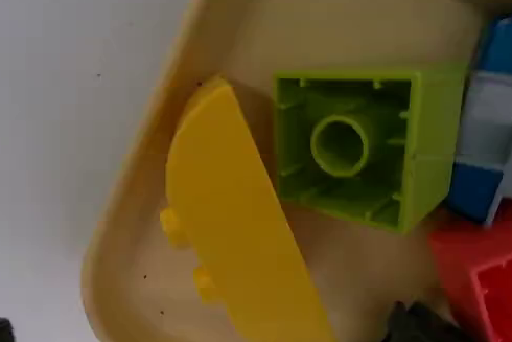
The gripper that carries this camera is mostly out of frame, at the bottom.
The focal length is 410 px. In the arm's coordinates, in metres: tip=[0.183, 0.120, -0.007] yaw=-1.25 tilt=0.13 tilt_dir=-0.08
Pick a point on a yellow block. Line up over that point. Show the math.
Yellow block: at (246, 229)
Spot straight below the gripper: (199, 276)
Gap right in the picture ≈ 0.009 m
Gap up in the picture ≈ 0.028 m
Picture right, in the arm's axes = (cos(yaw), sin(yaw)) = (cos(-1.25), sin(-1.25)) = (0.315, -0.949)
Picture up, in the arm's axes = (-sin(yaw), cos(yaw)) = (0.949, 0.315)
Move = gap right × picture right + gap up × picture up = 0.009 × (0.315, -0.949) + 0.028 × (0.949, 0.315) = (0.029, 0.000) m
Target = tip + move = (0.183, 0.120) + (0.029, 0.000) = (0.212, 0.120) m
Distance to move = √(0.029² + 0.000²) = 0.029 m
Already lined up (within 0.02 m)? 0.029 ≥ 0.02, so no
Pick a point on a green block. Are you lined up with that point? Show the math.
Green block: at (428, 145)
Spot straight below the gripper: (199, 276)
Gap right in the picture ≈ 0.046 m
Gap up in the picture ≈ 0.046 m
Picture right, in the arm's axes = (cos(yaw), sin(yaw)) = (cos(-1.25), sin(-1.25)) = (0.315, -0.949)
Picture up, in the arm's axes = (-sin(yaw), cos(yaw)) = (0.949, 0.315)
Move = gap right × picture right + gap up × picture up = 0.046 × (0.315, -0.949) + 0.046 × (0.949, 0.315) = (0.058, -0.029) m
Target = tip + move = (0.183, 0.120) + (0.058, -0.029) = (0.241, 0.091) m
Distance to move = √(0.058² + (-0.029)²) = 0.065 m
Lined up (within 0.02 m)? 0.065 ≥ 0.02, so no
